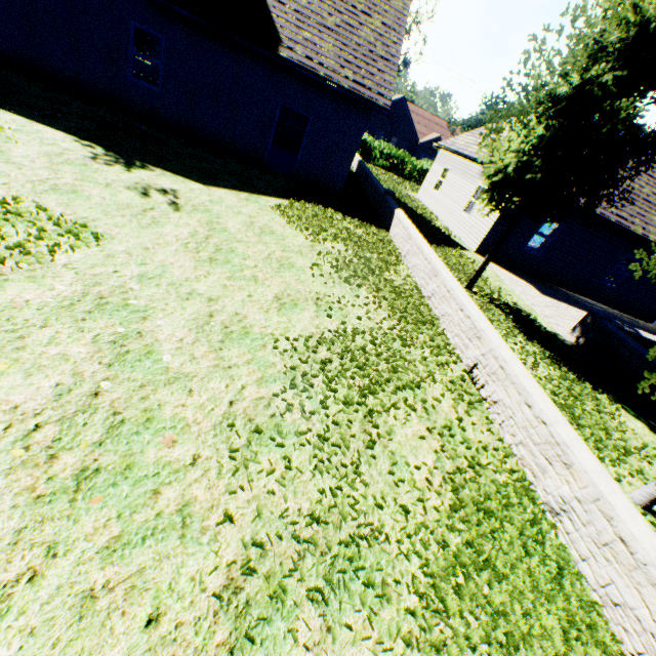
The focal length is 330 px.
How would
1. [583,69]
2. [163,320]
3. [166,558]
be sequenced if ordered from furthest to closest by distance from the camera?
[583,69], [163,320], [166,558]

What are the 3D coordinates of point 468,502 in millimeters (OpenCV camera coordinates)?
(1546, 1917, 3598)

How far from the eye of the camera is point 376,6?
1274 cm

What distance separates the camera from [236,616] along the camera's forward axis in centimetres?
219

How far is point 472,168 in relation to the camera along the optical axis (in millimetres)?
17469

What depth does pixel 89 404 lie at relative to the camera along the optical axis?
2932mm

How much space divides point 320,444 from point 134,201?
5937 mm

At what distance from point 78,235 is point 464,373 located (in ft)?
21.7

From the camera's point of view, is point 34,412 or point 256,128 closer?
point 34,412

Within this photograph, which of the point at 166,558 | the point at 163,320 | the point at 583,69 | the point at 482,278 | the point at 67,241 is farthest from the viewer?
the point at 482,278

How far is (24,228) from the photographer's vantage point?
449cm

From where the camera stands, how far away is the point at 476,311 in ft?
20.7

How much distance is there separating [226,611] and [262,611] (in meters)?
0.25

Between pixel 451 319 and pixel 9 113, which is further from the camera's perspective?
pixel 9 113

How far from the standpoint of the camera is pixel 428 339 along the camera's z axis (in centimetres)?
641

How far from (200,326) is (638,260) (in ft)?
67.6

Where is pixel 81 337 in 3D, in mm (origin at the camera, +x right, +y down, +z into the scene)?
(-2594, 102, 3451)

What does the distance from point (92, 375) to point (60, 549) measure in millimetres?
1527

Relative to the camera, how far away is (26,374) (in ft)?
9.60

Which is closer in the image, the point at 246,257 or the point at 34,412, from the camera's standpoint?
the point at 34,412

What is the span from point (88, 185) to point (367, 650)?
25.9ft

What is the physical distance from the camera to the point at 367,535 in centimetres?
287

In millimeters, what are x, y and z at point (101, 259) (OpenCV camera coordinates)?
(-3163, -954, 4590)
